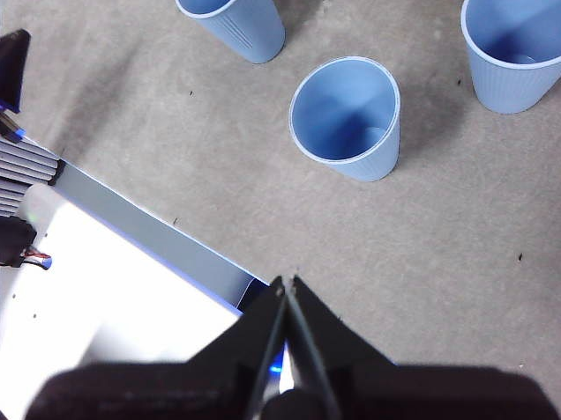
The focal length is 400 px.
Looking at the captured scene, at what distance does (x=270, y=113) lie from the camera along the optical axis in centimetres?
44.2

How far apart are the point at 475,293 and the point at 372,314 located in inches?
3.48

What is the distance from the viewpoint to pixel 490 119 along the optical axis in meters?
0.351

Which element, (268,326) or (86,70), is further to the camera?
(86,70)

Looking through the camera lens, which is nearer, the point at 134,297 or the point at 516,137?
the point at 516,137

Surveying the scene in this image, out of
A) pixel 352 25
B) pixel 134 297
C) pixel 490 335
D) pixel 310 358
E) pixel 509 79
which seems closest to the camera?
pixel 310 358

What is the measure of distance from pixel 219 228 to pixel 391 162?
200 mm

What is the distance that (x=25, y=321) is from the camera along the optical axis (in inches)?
20.86

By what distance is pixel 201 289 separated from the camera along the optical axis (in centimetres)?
44.0

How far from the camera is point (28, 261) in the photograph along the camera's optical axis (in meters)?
0.525

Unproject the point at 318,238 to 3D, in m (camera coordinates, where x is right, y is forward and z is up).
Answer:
(0.038, 0.394, -0.028)

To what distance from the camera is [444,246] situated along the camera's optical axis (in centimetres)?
34.7

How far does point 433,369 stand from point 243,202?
383mm

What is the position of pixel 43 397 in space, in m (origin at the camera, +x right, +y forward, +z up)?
(-0.032, 0.054, -0.025)

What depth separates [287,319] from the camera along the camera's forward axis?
0.116 m

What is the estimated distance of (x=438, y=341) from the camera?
33.5 centimetres

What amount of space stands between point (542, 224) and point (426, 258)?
9.4 centimetres

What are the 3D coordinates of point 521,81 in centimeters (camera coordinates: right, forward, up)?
(16.7, 27.4, 8.9)

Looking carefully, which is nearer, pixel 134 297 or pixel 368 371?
pixel 368 371

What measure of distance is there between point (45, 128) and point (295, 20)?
394mm

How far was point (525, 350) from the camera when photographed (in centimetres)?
31.0

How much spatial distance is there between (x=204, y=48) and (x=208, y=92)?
6.1cm

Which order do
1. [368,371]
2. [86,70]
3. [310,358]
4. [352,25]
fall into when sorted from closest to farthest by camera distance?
[368,371] < [310,358] < [352,25] < [86,70]
